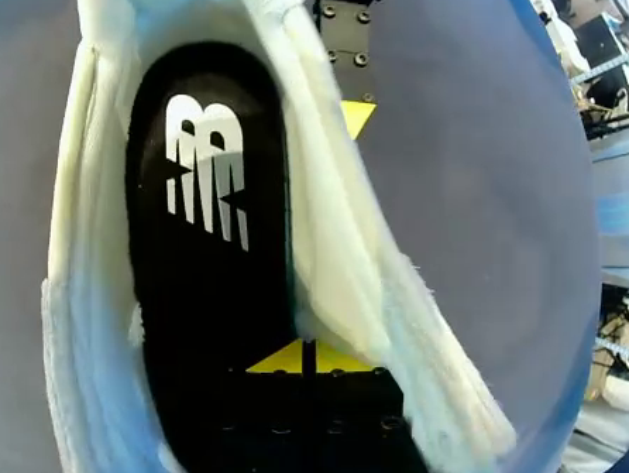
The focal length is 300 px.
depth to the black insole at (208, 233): 10.3 cm
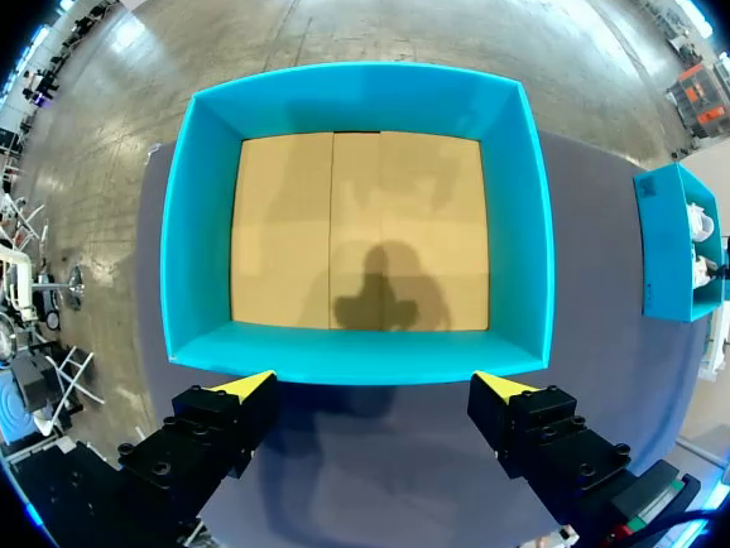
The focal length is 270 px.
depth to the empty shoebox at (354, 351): 26.0 cm
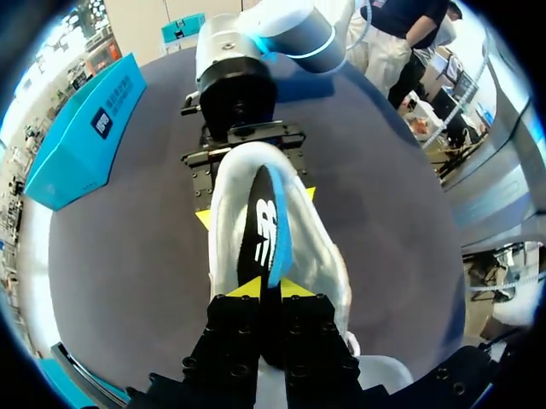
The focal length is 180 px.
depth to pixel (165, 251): 19.9 cm
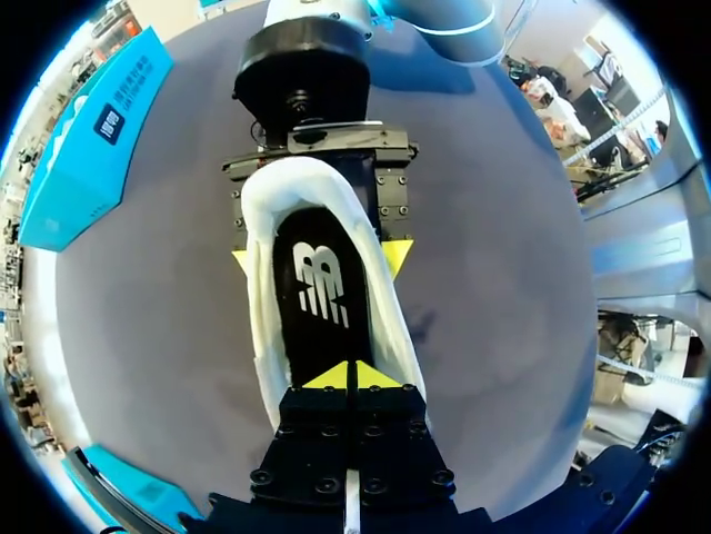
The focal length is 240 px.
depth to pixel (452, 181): 20.6 cm
